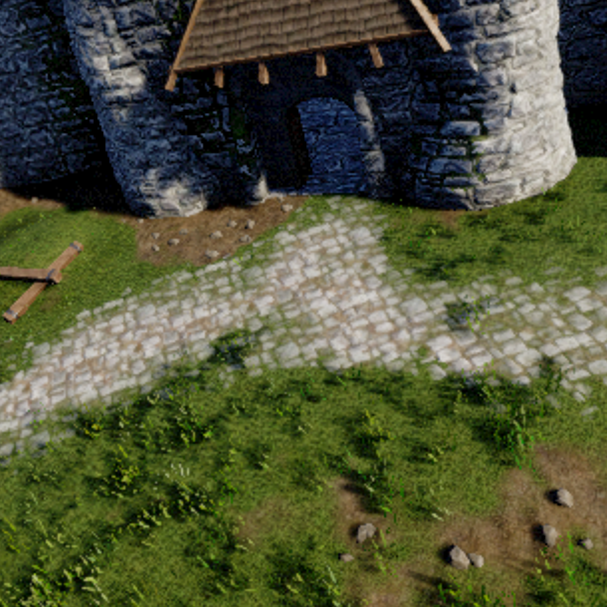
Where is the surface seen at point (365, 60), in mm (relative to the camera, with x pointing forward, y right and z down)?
(14418, 1320, -5533)

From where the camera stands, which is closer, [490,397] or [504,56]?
[490,397]

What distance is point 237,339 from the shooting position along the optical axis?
46.4 ft

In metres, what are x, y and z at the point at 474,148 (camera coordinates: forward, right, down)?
(14.85, 3.65, -3.52)

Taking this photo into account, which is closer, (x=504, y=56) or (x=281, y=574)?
(x=281, y=574)

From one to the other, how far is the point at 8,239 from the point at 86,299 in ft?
14.4

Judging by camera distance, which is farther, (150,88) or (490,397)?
(150,88)

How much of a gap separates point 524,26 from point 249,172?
7.20 metres

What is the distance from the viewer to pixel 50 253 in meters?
17.3

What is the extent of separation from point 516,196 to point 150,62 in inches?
367

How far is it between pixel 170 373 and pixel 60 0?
11087 mm

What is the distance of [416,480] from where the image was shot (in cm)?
1130

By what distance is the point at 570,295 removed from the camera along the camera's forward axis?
1352cm

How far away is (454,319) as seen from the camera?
13.6 m

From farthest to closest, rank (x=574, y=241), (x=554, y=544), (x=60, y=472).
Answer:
1. (x=574, y=241)
2. (x=60, y=472)
3. (x=554, y=544)

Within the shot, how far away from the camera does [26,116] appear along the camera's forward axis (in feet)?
61.2

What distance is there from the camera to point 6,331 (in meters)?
15.7

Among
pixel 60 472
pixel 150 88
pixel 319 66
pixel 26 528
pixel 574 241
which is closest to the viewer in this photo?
pixel 26 528

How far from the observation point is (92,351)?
14.7 meters

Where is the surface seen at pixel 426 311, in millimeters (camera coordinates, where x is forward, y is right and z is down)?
(13825, 2360, 80)

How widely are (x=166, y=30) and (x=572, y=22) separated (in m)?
9.90

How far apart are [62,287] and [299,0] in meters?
9.44

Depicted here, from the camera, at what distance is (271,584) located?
1043cm
